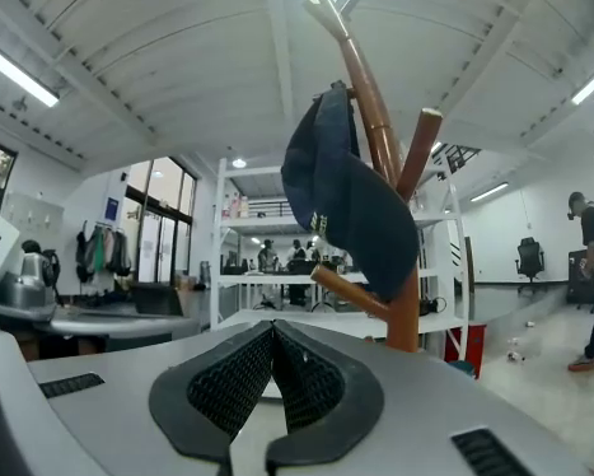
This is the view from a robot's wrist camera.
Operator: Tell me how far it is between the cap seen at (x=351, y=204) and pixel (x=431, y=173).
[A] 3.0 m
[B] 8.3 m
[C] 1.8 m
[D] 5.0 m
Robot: C
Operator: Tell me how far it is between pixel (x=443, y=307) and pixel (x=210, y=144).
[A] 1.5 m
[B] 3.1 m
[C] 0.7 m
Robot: B
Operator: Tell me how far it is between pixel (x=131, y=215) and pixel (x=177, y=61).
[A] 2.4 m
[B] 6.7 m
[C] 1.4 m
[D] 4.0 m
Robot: D
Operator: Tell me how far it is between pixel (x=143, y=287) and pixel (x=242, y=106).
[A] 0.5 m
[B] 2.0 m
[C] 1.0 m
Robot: B
